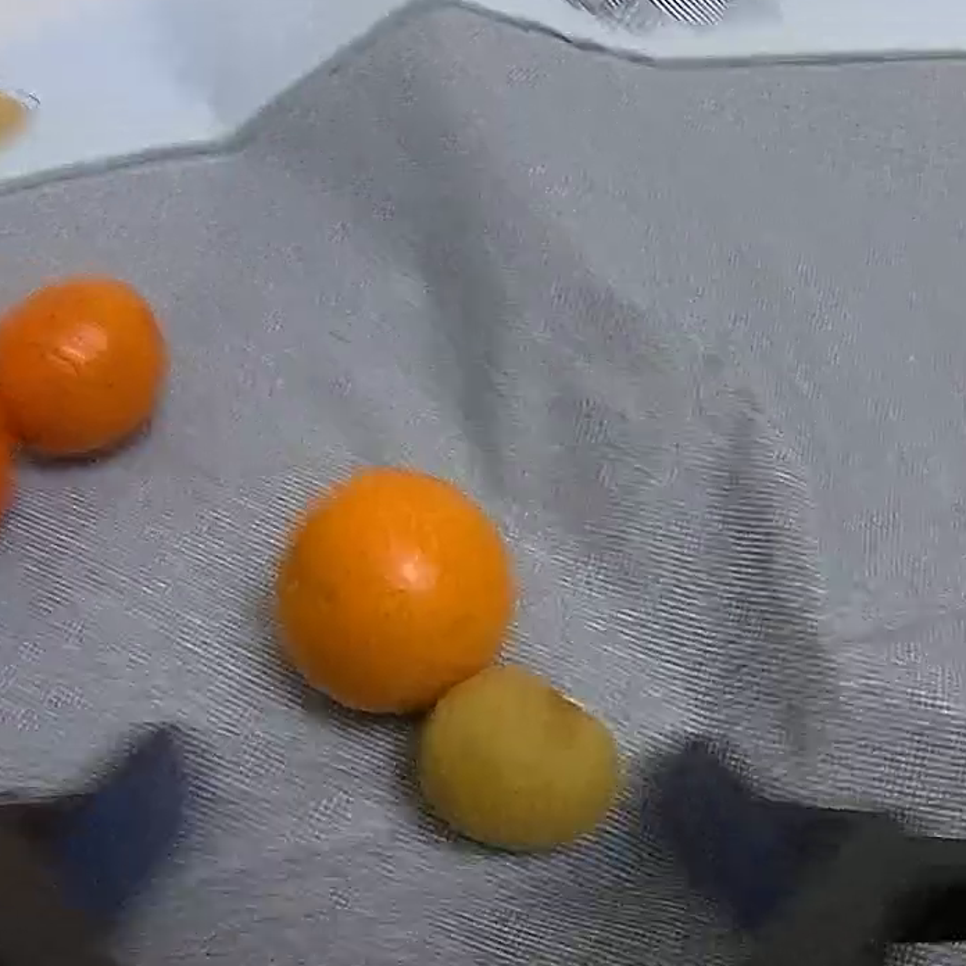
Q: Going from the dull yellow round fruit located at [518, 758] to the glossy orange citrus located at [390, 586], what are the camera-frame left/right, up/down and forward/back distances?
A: left: 1.8 cm; up: 2.4 cm; forward: 1.0 cm
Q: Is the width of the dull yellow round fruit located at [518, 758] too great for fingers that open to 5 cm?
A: no
